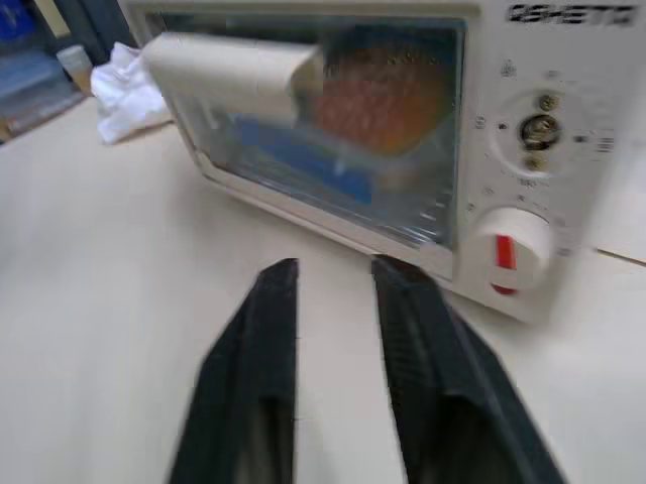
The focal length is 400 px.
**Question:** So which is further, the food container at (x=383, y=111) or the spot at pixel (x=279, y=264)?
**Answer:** the food container at (x=383, y=111)

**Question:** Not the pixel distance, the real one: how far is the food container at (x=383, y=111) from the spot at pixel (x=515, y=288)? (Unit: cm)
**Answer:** ~12.0 cm

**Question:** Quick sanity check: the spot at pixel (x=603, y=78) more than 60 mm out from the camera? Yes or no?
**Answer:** yes

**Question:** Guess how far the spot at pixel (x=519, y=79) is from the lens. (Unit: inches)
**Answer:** ~5.8 in

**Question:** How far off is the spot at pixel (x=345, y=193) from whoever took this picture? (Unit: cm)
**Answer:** ~28.8 cm

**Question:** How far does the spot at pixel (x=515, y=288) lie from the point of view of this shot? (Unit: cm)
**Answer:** ~21.4 cm

